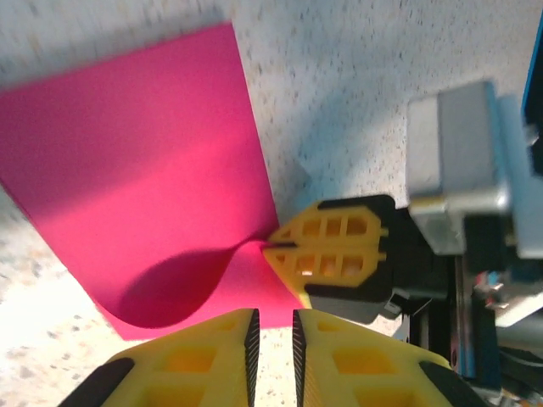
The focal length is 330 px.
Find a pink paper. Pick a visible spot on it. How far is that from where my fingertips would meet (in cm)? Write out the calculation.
Where the fingertips would meet: pixel (275, 324), depth ~ 9.3 cm
Pink paper: pixel (132, 161), depth ~ 12.2 cm
Forward = object depth - fingertip depth = 12.2 - 9.3 = 2.9 cm
Right of the fingertips ~ -5.3 cm
Down from the fingertips ~ -5.0 cm
Distance = sqrt(forward**2 + right**2 + down**2) = sqrt(2.9**2 + (-5.3)**2 + (-5.0)**2) = 7.8 cm
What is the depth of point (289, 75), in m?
0.165
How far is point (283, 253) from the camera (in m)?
0.169
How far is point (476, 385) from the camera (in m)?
0.114
